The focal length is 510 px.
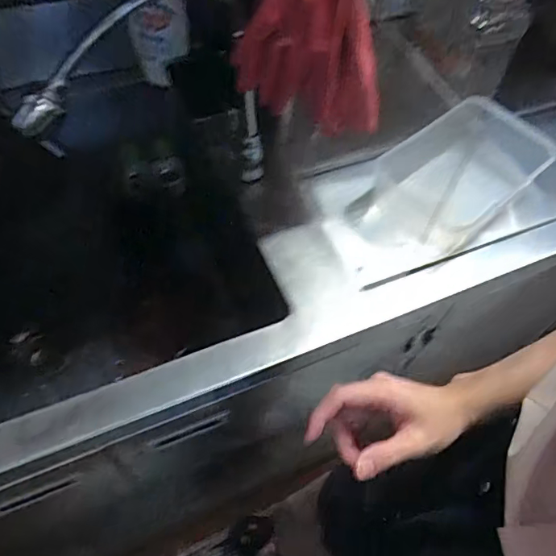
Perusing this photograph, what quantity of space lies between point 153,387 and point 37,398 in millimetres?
432

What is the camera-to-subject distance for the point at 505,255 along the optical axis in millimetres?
723

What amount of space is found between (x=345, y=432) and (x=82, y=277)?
26.69 inches

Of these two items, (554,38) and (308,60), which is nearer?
(308,60)

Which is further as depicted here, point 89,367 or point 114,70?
point 89,367

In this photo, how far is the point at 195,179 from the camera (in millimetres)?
961

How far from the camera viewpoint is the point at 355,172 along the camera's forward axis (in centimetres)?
79.8

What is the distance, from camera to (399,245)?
0.748m

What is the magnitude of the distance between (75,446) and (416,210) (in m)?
0.566

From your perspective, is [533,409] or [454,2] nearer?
[533,409]

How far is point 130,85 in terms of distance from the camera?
2.796 feet

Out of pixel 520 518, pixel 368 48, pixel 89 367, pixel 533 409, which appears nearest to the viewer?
pixel 520 518

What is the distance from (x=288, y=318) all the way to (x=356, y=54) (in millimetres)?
309

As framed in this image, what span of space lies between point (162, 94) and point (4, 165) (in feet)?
0.923

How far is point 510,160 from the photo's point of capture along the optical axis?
78.5cm

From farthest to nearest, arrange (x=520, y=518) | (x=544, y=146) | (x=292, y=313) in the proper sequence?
1. (x=544, y=146)
2. (x=292, y=313)
3. (x=520, y=518)

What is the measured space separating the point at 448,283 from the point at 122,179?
59.8cm

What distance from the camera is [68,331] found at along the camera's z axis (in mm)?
954

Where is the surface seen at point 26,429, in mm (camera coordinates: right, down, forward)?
(-269, 163, 558)

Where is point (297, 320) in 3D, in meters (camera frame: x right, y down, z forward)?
(0.026, 0.054, 0.644)

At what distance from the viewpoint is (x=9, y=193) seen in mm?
885

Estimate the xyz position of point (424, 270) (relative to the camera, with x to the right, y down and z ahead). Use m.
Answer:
(0.203, -0.010, 0.701)

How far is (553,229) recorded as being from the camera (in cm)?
75.8
